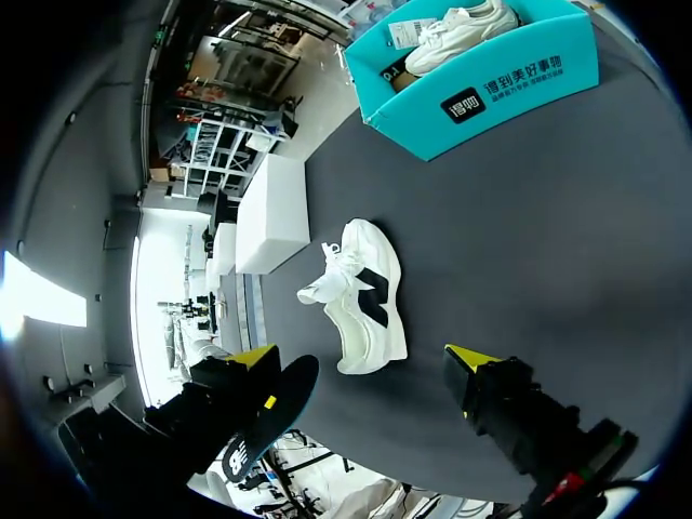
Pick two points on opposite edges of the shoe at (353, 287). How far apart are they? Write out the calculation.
Physical size ≈ 23.4 cm
Edge pixels: (330, 246), (393, 359)
Size in the image = √((393 − 330)² + (359 − 246)²) = 129 px
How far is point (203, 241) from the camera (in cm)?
375.4
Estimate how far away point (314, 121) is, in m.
2.38
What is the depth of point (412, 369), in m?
0.38
